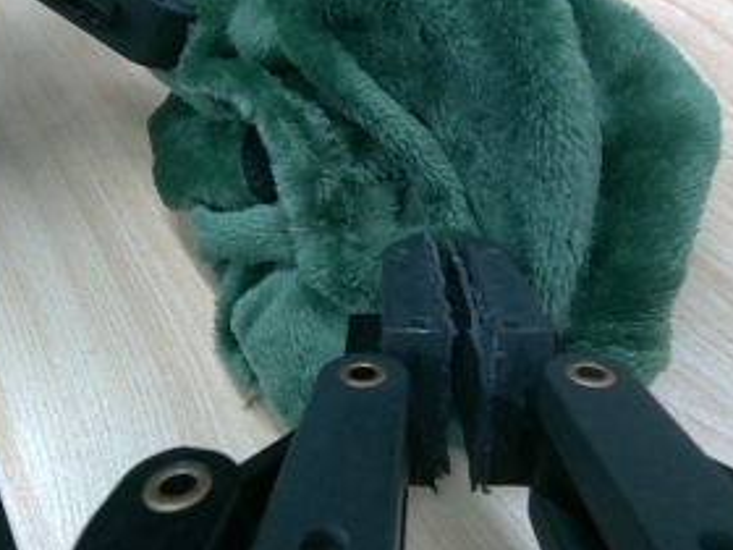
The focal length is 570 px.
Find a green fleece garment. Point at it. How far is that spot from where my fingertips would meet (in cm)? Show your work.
Where the fingertips would meet: pixel (436, 278), depth ≈ 11.2 cm
Green fleece garment: pixel (464, 98), depth ≈ 12.8 cm
Ahead = object depth - fingertip depth = 12.8 - 11.2 = 1.6 cm
Right of the fingertips ≈ 0.8 cm
Down from the fingertips ≈ -4.0 cm
Total distance = √(ahead² + right² + down²) = √(1.6² + 0.8² + (-4.0)²) = 4.4 cm
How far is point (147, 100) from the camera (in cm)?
21.3
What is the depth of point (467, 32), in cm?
12.4
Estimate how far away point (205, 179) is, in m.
0.14
